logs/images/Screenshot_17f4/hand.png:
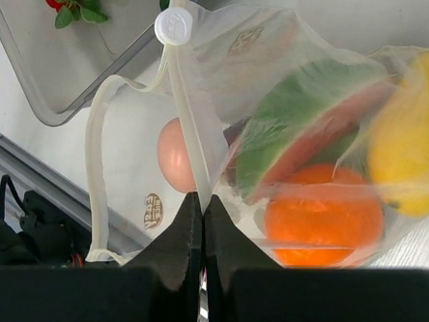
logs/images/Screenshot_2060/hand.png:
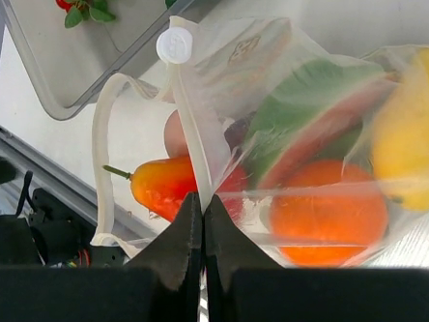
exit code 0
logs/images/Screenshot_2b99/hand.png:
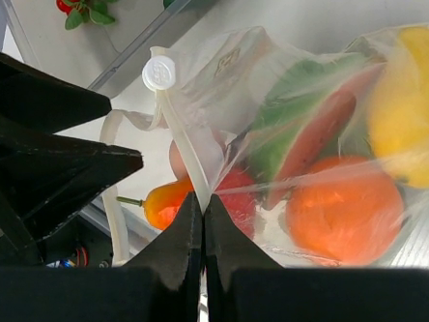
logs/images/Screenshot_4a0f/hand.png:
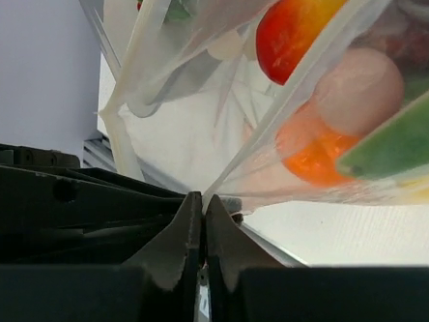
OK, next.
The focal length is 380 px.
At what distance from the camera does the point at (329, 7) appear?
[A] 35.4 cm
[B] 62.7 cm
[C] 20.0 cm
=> [C]
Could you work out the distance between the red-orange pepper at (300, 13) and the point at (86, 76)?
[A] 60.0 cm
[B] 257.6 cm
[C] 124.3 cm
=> [A]
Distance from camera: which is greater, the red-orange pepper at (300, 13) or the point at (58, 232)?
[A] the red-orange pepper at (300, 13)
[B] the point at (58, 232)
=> [A]
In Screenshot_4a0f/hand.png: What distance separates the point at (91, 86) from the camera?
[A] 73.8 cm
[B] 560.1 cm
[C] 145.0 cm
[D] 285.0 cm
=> [A]
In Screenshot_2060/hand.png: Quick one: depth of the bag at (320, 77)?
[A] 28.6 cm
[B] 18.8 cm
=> [A]
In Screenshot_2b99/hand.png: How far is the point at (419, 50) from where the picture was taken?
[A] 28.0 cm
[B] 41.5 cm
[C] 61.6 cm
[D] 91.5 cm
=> [A]
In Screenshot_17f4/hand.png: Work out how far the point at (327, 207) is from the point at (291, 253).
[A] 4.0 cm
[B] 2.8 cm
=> [A]
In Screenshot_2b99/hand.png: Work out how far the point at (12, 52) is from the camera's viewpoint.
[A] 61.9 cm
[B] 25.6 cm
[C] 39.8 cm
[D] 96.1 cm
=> [A]
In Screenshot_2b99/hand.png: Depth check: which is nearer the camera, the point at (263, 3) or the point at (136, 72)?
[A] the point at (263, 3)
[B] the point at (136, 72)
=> [A]
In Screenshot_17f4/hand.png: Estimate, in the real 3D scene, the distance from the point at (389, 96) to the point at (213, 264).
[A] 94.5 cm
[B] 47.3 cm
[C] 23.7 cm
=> [C]
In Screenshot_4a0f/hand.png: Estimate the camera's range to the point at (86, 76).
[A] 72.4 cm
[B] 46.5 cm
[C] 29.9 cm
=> [A]
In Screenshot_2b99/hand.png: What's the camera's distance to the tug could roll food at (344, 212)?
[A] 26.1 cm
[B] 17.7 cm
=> [A]
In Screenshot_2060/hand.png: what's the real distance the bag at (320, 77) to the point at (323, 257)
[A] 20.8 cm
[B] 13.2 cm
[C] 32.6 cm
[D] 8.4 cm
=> [B]
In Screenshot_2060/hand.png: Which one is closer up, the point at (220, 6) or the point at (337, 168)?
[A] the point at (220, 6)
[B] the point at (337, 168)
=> [B]
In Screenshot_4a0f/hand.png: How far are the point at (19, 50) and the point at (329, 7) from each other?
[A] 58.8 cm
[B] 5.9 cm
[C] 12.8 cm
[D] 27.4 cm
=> [A]
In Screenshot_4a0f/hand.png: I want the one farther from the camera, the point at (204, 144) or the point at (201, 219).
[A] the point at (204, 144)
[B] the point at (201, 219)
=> [A]
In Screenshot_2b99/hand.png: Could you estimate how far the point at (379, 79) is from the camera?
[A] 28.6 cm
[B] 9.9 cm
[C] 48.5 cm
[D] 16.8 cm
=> [A]
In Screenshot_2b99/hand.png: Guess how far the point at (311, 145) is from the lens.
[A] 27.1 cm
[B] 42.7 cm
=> [A]
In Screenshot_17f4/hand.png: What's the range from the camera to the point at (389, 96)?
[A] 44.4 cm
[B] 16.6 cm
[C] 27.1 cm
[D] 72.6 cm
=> [C]
